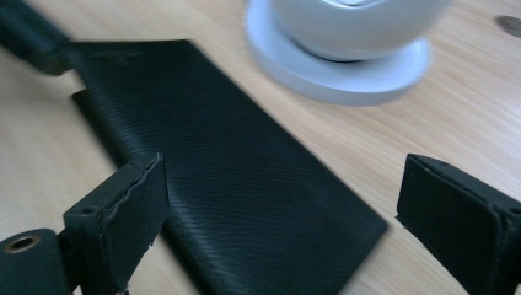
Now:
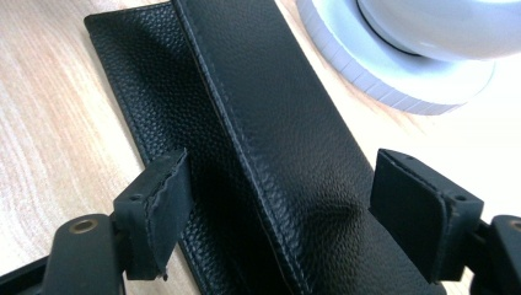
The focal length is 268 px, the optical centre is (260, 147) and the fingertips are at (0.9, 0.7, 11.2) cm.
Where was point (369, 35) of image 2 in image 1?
[307, 57]
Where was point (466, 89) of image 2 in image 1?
[406, 75]
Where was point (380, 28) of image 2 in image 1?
[313, 50]
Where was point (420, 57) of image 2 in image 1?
[358, 61]
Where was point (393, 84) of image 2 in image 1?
[336, 86]
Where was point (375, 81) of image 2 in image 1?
[322, 89]
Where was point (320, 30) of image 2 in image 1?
[263, 63]
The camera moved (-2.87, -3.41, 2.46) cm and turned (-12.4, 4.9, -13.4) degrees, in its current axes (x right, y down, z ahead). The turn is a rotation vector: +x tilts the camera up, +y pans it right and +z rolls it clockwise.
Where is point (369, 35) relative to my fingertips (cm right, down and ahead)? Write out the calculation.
Match in image 1: (307, 57)
Lens distortion: small
Without the rotation = (307, 57) rotated by (12.4, -4.9, 13.4) degrees = (315, 1)
Disparity in x = 315 - 369 = -54 px
Pixels from centre = 315 - 260 = 55 px
Depth = (focal length * move right - pixels from centre * move ahead) / disparity = (268 * (-2.87) - 55 * 2.46) / (-54) = (-769.16 - 135.3) / (-54) = -904.46 / (-54) = 16.7 cm
Right of the camera ≈ 6.9 cm
Down from the camera ≈ -7.1 cm
Offset = (right, down, depth) - fingertips = (6.9, -7.1, 16.7) - (0.9, 0.7, 11.2) = (6.0, -7.8, 5.5) cm
Between the fingers? no
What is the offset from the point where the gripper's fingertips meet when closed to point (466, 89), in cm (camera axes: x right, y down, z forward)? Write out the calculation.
Match in image 1: (406, 75)
Lens distortion: small
Without the rotation = (406, 75) rotated by (12.4, -4.9, 13.4) degrees = (406, 49)
Disparity in x = 406 - 466 = -60 px
Pixels from centre = 406 - 260 = 146 px
Depth = (focal length * move right - pixels from centre * move ahead) / disparity = (268 * (-2.87) - 146 * 2.46) / (-60) = (-769.16 - 359.16) / (-60) = -1128.32 / (-60) = 18.8 cm
Right of the camera ≈ 14.6 cm
Down from the camera ≈ -4.1 cm
Offset = (right, down, depth) - fingertips = (14.6, -4.1, 18.8) - (0.9, 0.7, 11.2) = (13.7, -4.8, 7.6) cm
Between the fingers? no
